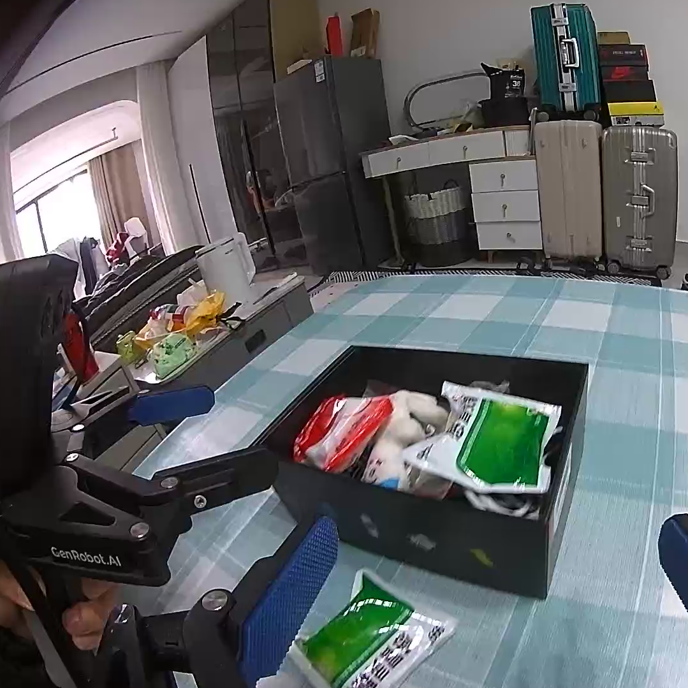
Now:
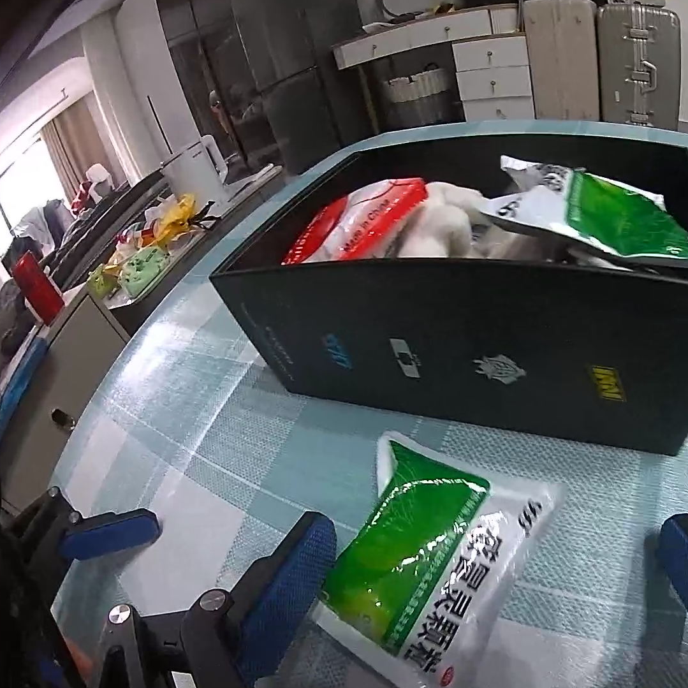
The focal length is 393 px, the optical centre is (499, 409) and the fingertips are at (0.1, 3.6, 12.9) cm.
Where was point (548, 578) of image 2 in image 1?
[444, 667]
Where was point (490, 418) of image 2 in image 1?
[423, 566]
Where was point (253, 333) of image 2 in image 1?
[275, 486]
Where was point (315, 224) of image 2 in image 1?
[318, 415]
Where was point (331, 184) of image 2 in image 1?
[332, 378]
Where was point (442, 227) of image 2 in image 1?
[400, 435]
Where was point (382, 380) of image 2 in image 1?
[357, 533]
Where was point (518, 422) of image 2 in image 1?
[439, 570]
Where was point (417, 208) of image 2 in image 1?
[385, 420]
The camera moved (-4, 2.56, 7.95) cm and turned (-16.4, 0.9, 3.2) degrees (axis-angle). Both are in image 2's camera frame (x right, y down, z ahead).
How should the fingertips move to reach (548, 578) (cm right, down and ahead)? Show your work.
Same point in image 1: (444, 667)
Lens distortion: too large to triangulate
Depth by eye ≈ 11.4 cm
Right of the camera ≈ 1.5 cm
Down from the camera ≈ 5.3 cm
Offset = (right, down, depth) − fingertips = (1.5, 5.3, 11.4) − (0.1, 3.6, 12.9) = (1.4, 1.7, -1.5) cm
Between the fingers? maybe
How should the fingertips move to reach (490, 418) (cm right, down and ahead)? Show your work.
Same point in image 1: (423, 566)
Lens distortion: too large to triangulate
Depth by eye ≈ 14.3 cm
Right of the camera = (x − centre x) × depth ÷ focal length = (490 − 499) × 14.3 ÷ 393 = -0.3 cm
Down from the camera = (y − centre y) × depth ÷ focal length = (418 − 409) × 14.3 ÷ 393 = 0.3 cm
Offset = (right, down, depth) − fingertips = (-0.3, 0.3, 14.3) − (0.1, 3.6, 12.9) = (-0.4, -3.3, 1.4) cm
Between the fingers? no
